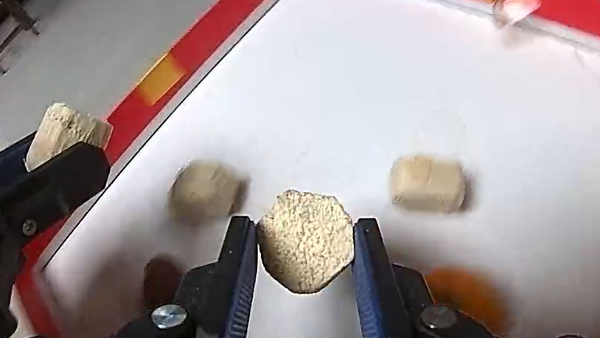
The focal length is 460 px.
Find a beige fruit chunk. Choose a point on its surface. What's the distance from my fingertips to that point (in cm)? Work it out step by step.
Where the fingertips would meet: pixel (307, 237), depth ~ 12.9 cm
Beige fruit chunk: pixel (425, 184), depth ~ 14.3 cm
Forward = object depth - fingertip depth = 14.3 - 12.9 = 1.4 cm
Right of the fingertips ~ 3.8 cm
Down from the fingertips ~ -1.3 cm
Total distance = sqrt(forward**2 + right**2 + down**2) = sqrt(1.4**2 + 3.8**2 + (-1.3)**2) = 4.3 cm
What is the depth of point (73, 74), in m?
2.081
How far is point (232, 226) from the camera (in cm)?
11.4
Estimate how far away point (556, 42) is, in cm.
18.2
